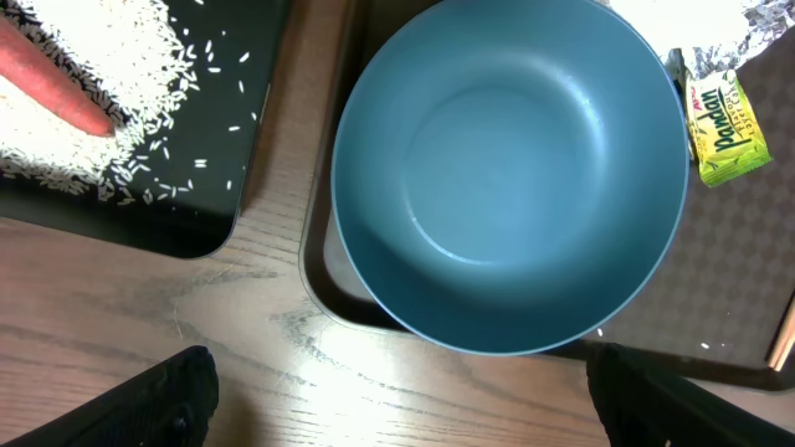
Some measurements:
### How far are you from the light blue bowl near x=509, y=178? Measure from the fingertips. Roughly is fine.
0.20 meters

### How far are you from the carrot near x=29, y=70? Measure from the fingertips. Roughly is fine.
0.25 meters

